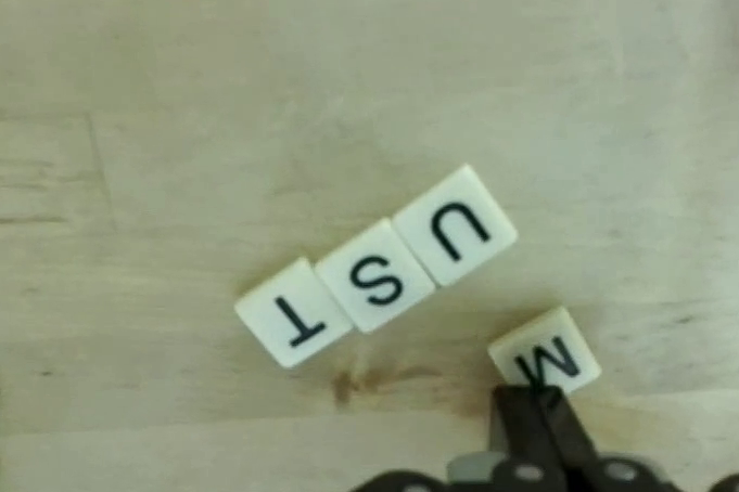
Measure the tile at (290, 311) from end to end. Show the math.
True span ≈ 1.9 cm
Edge pixels: (268, 280), (318, 352)
Span in the image = √((318 − 268)² + (352 − 280)²) = 88 px
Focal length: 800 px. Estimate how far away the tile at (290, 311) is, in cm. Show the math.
Distance = focal length × true span ÷ span in the image = 800 × 1.9 ÷ 88 = 17.3 cm
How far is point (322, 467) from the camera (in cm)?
18.9
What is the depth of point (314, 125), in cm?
14.9
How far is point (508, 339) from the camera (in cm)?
17.3
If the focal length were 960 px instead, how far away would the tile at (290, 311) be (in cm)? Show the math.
Distance = focal length × true span ÷ span in the image = 960 × 1.9 ÷ 88 = 20.7 cm
